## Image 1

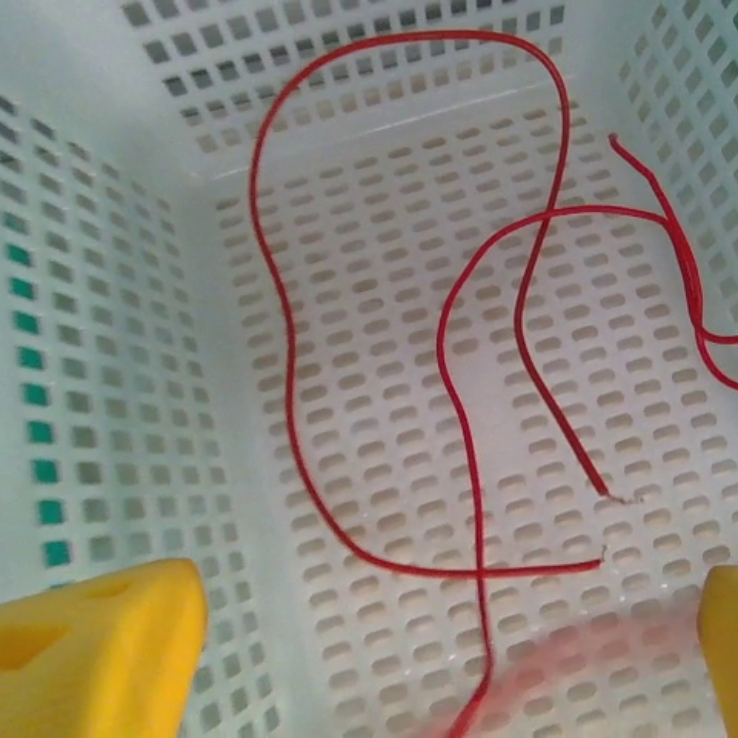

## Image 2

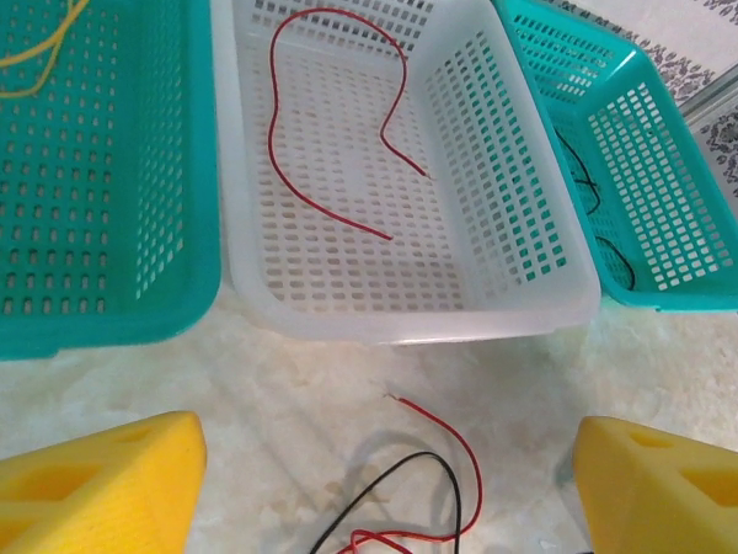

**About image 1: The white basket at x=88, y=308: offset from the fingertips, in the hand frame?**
left: 11.3 cm; up: 0.9 cm; forward: 10.6 cm

